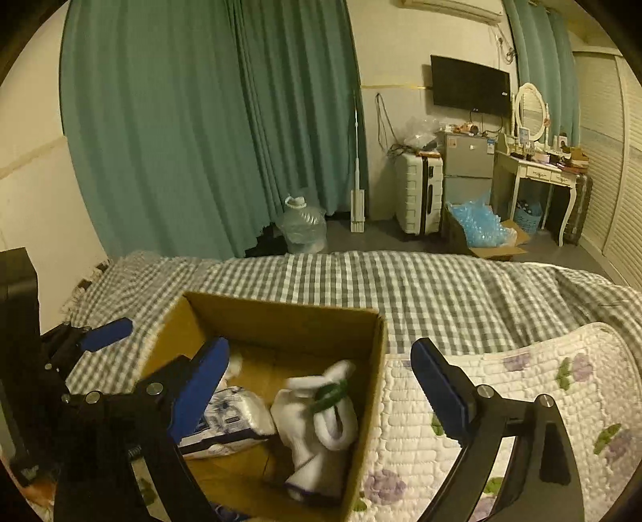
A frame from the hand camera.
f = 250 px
<question>i need the depth for point (165, 302)</question>
<answer>I'd estimate 16.3 inches.</answer>
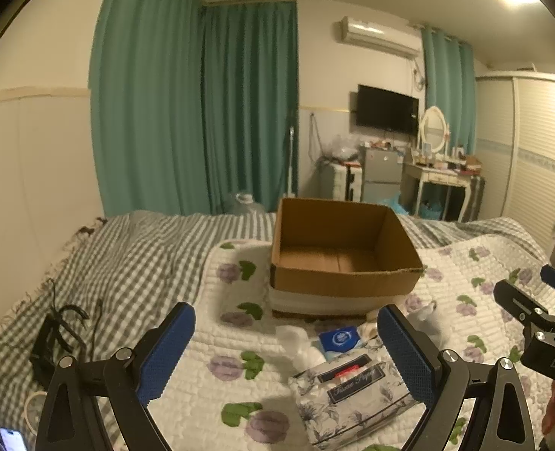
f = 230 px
<question>i need the depth for point (407, 359)</question>
<answer>I'd estimate 2.7 inches.</answer>
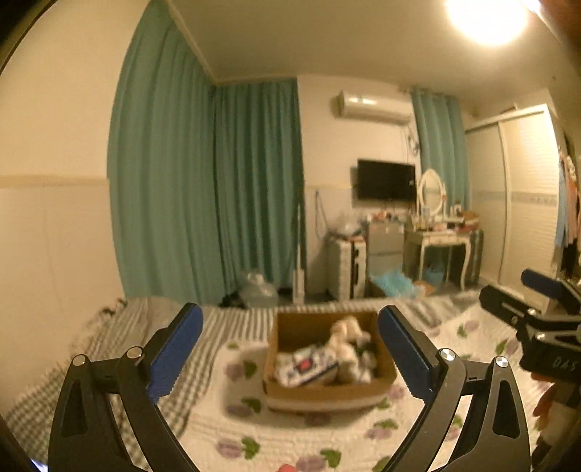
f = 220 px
<question>i need the depth for point (364, 253)</question>
<answer>I'd estimate 75.0 inches.</answer>
